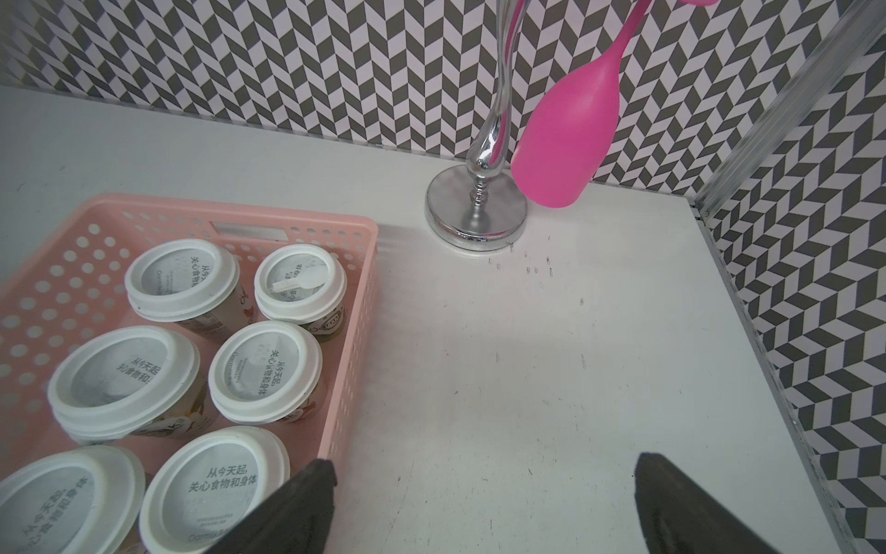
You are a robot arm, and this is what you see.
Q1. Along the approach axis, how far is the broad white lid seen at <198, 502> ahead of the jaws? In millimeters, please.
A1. 51 millimeters or so.

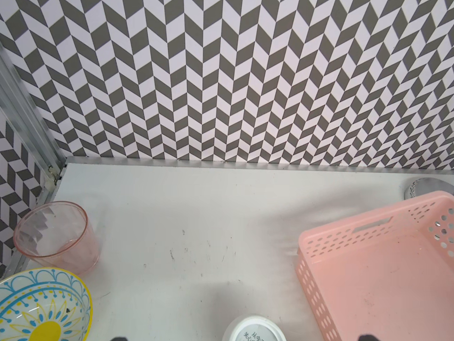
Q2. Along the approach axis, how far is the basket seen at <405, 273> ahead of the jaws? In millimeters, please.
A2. 244 millimeters or so.

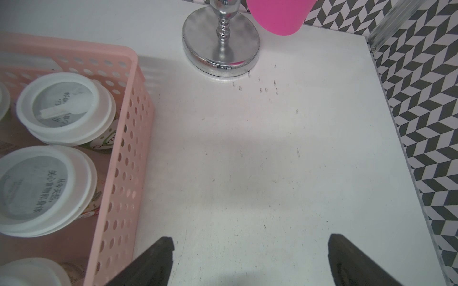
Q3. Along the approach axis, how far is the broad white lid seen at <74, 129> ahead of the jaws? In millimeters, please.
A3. 79 millimeters or so.

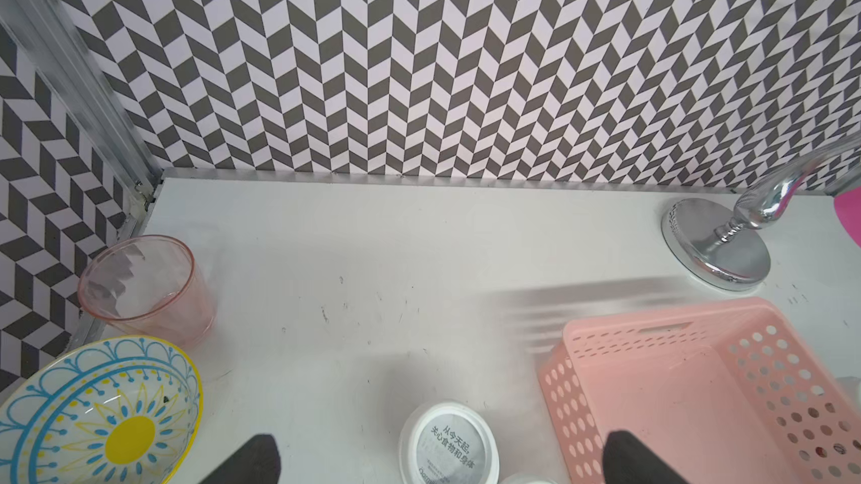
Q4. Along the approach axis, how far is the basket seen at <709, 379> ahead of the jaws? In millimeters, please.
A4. 213 millimeters or so.

